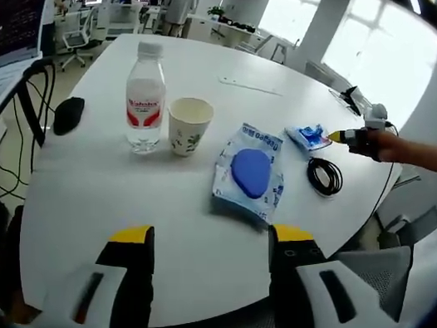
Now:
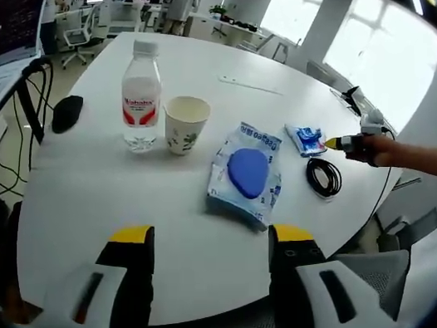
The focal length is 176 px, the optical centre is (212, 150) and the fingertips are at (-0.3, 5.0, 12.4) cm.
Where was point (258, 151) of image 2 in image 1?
[261, 151]
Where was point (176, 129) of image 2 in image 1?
[180, 130]
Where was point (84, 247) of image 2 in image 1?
[85, 249]
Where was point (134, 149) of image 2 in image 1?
[137, 151]
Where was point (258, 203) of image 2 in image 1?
[262, 203]
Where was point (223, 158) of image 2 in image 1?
[226, 159]
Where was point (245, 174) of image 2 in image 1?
[248, 174]
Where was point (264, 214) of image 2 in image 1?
[268, 214]
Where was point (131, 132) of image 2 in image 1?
[135, 133]
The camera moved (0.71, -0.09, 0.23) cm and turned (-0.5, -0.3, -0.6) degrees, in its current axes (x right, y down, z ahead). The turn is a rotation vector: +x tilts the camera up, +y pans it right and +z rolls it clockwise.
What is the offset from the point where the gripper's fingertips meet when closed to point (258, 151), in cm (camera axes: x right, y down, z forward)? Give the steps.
In image 1: (261, 151)
Lens distortion: small
With the camera's turn undone = (261, 151) rotated by (0.5, 0.3, 0.6) degrees = (262, 150)
Parallax in x = 262 - 258 = 4 px, too small to triangulate
Depth ~ 34.5 cm
Right of the camera ~ 9.3 cm
Down from the camera ~ 0.2 cm
Offset = (right, down, depth) - fingertips = (9.3, 0.2, 34.5) - (-0.3, 5.0, 12.4) = (9.6, -4.8, 22.1) cm
Between the fingers? no
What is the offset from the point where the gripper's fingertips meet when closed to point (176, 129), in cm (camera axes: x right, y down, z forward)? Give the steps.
In image 1: (180, 130)
Lens distortion: small
With the camera's turn undone = (180, 130) rotated by (0.5, 0.3, 0.6) degrees = (181, 128)
Parallax in x = 181 - 176 = 5 px, too small to triangulate
Depth ~ 24.6 cm
Right of the camera ~ -5.1 cm
Down from the camera ~ -3.1 cm
Offset = (right, down, depth) - fingertips = (-5.1, -3.1, 24.6) - (-0.3, 5.0, 12.4) = (-4.8, -8.1, 12.2) cm
Between the fingers? no
